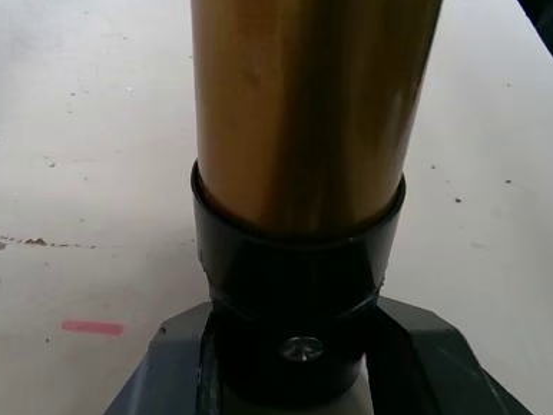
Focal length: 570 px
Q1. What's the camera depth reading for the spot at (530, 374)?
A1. Roughly 0.106 metres.

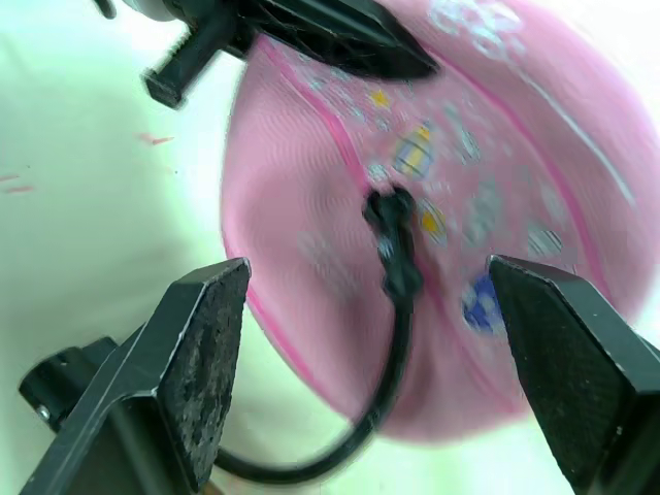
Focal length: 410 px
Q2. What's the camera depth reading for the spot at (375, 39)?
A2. Roughly 0.145 metres.

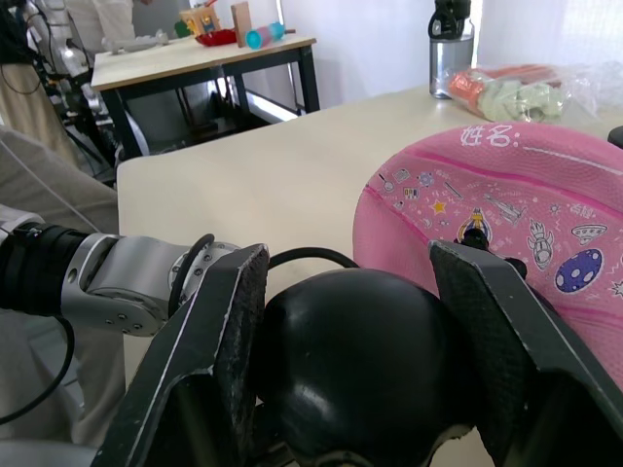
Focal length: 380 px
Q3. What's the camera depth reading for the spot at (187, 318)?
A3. Roughly 0.065 metres.

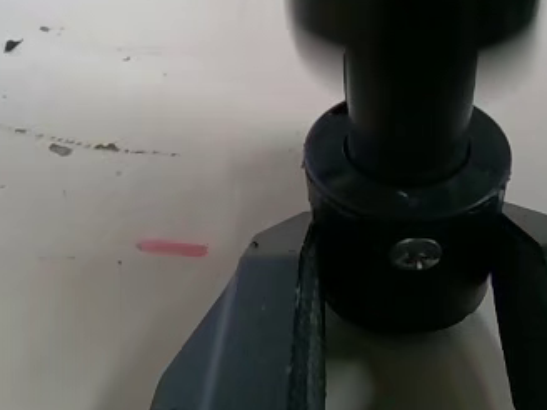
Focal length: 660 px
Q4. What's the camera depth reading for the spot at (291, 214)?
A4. Roughly 0.115 metres.

